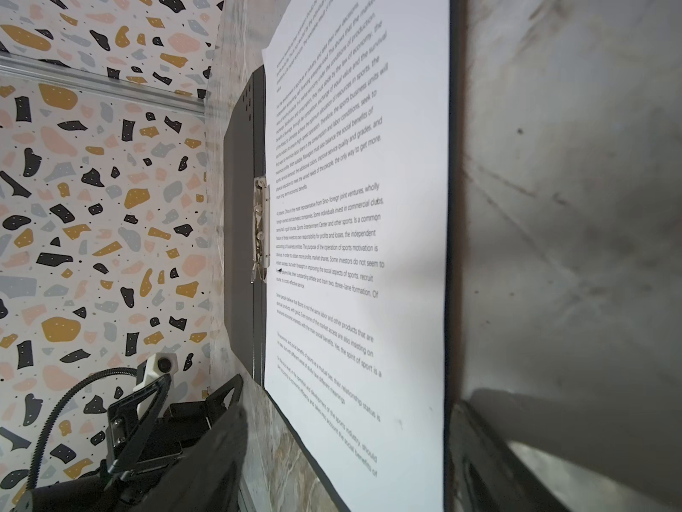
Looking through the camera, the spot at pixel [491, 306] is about 8 centimetres away.
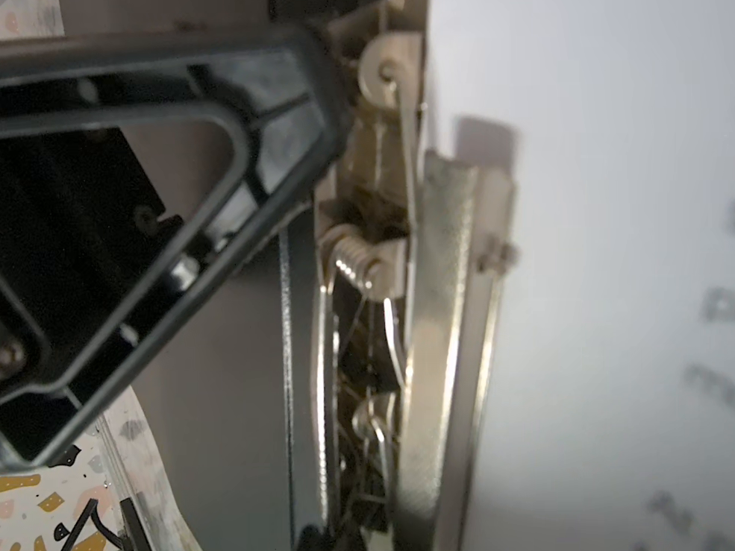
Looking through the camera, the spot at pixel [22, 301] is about 8 centimetres away.
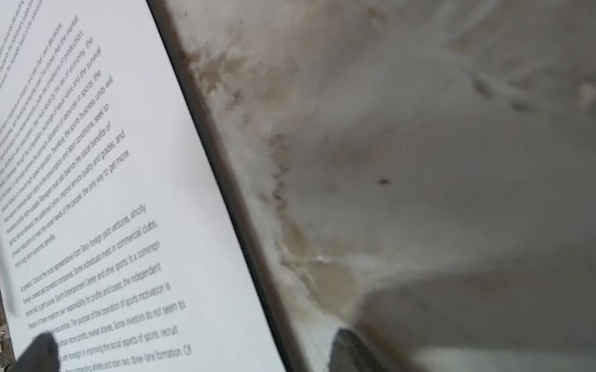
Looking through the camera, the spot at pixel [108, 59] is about 14 centimetres away.
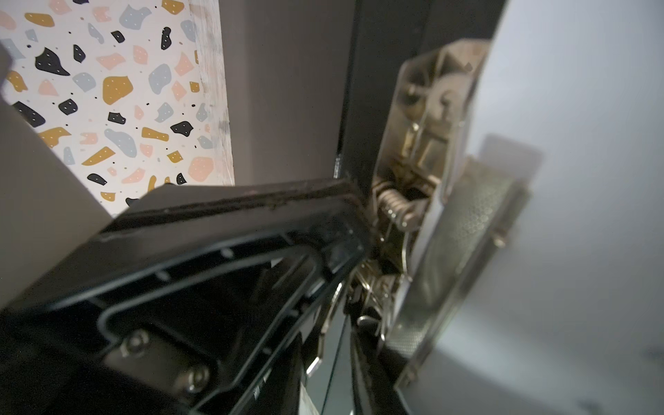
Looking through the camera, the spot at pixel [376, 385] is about 6 centimetres away.
